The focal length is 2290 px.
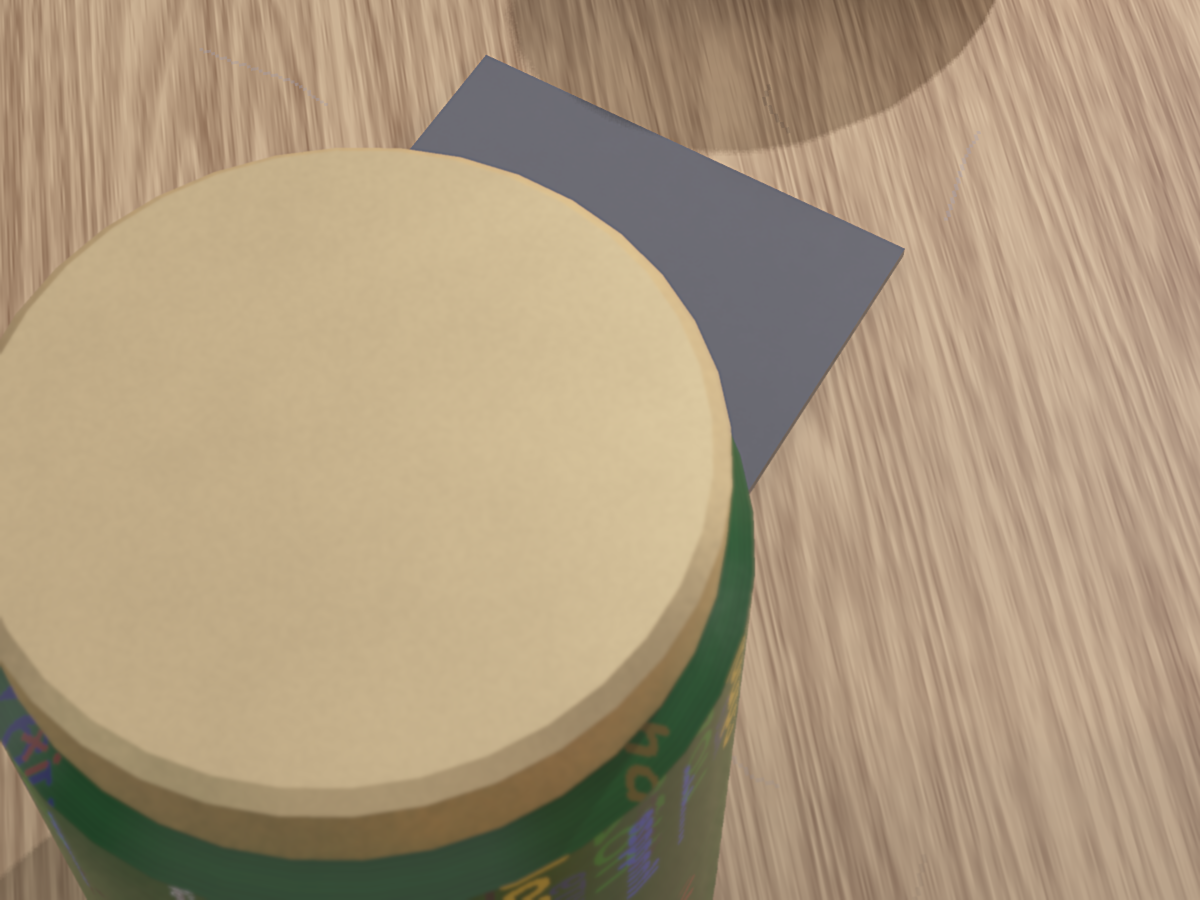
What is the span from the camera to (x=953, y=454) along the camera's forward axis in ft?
1.219

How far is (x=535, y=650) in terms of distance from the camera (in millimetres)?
219

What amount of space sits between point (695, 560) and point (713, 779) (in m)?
0.044

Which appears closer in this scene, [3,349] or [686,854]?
[3,349]

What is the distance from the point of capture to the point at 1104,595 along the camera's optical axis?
35.8 cm

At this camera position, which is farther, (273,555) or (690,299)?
(690,299)

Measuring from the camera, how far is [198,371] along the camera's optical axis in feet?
0.773

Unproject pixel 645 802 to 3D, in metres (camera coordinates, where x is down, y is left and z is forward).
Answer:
(0.036, -0.005, 0.234)

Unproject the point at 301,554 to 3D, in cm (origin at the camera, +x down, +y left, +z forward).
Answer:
(1.0, 2.9, 22.5)

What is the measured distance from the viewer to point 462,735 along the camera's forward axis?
0.705 feet

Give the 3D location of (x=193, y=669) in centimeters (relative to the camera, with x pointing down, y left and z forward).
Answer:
(2.1, 3.9, 21.8)

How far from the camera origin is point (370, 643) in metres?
0.220

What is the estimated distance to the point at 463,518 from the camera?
22.7cm

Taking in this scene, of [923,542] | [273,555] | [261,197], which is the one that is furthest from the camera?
[923,542]

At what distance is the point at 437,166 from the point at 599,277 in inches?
0.91

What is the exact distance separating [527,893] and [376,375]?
5.5 cm

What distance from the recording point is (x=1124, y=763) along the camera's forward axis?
0.344 metres

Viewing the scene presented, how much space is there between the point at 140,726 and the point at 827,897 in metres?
0.145

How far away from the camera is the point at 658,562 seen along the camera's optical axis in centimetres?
22.4

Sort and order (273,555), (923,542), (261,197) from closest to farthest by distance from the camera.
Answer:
(273,555) < (261,197) < (923,542)

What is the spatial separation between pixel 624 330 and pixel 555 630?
0.035 m

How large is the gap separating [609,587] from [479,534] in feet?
0.046

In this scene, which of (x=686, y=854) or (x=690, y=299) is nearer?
(x=686, y=854)
